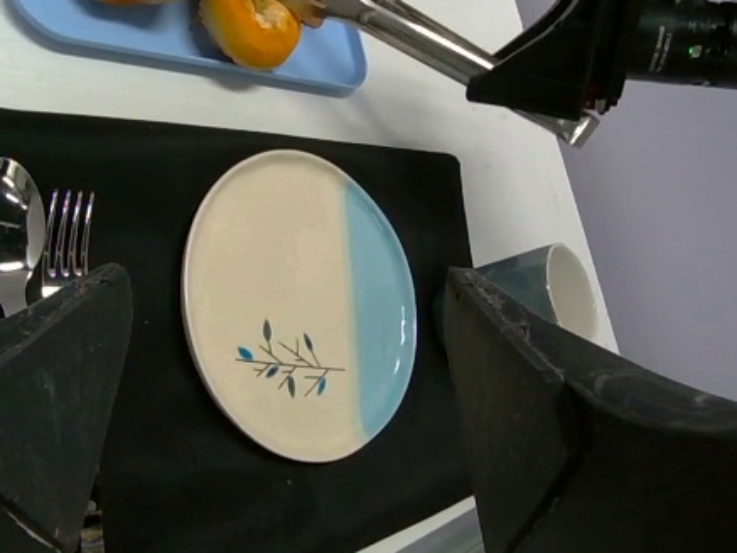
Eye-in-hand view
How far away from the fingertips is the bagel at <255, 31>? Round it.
33 centimetres
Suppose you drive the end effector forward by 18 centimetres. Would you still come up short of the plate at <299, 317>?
no
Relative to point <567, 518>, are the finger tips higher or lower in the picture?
higher
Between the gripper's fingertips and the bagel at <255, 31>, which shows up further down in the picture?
the gripper's fingertips
